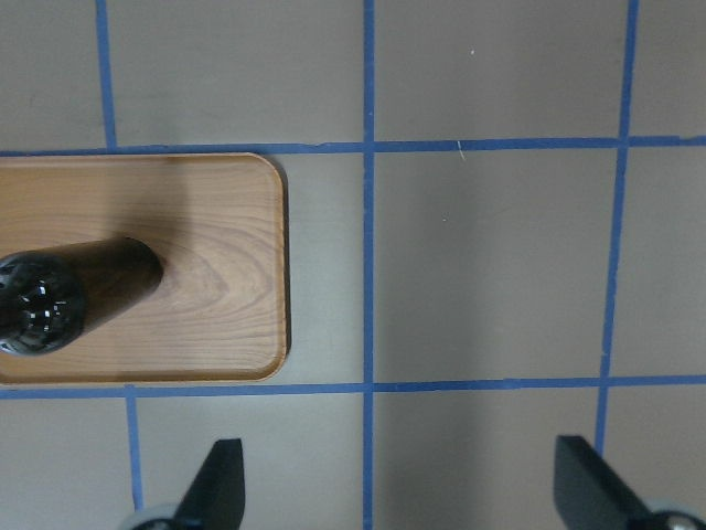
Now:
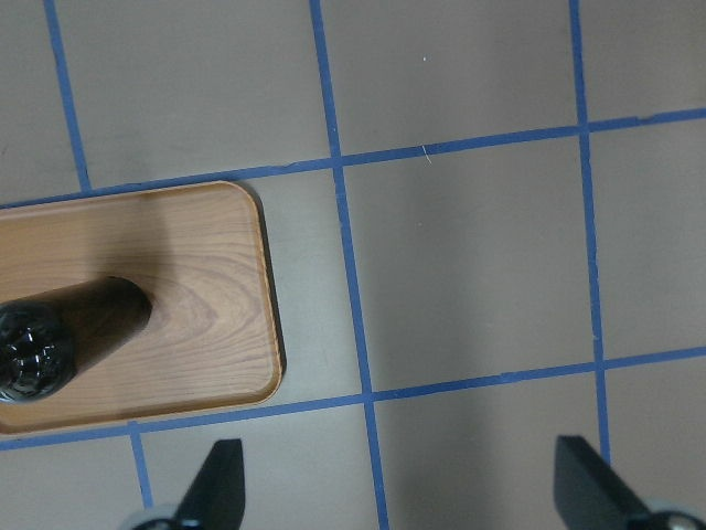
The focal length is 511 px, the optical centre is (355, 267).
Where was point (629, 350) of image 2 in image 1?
[637, 372]
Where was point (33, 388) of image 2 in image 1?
[39, 342]
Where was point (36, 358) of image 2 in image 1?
[47, 312]
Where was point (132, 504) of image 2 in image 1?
[120, 465]
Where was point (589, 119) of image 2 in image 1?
[630, 133]
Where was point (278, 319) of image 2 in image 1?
[289, 299]
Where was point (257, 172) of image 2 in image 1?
[287, 148]
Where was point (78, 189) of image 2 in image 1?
[104, 145]
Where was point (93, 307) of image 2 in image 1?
[107, 266]
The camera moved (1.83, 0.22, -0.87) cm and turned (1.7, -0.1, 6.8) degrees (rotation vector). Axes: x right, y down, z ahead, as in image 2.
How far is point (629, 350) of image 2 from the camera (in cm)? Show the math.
In image 1: (637, 372)
Lens distortion: small
Without the rotation = (637, 372) rotated by (-1.7, 0.1, -6.8) degrees = (651, 353)
Disparity in x = 651 − 629 = 22 px
Pixels from centre = 651 − 355 = 296 px
Depth = (focal length × move right − pixels from centre × move ahead) / disparity = (511 × 1.83 − 296 × (-0.87)) / 22 = (935.13 − (-257.52)) / 22 = 1192.65 / 22 = 54.2 cm
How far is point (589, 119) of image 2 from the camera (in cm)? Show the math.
In image 1: (630, 133)
Lens distortion: small
Without the rotation = (630, 133) rotated by (-1.7, 0.1, -6.8) degrees = (612, 118)
Disparity in x = 612 − 589 = 23 px
Pixels from centre = 612 − 355 = 257 px
Depth = (focal length × move right − pixels from centre × move ahead) / disparity = (511 × 1.83 − 257 × (-0.87)) / 23 = (935.13 − (-223.59)) / 23 = 1158.72 / 23 = 50.4 cm
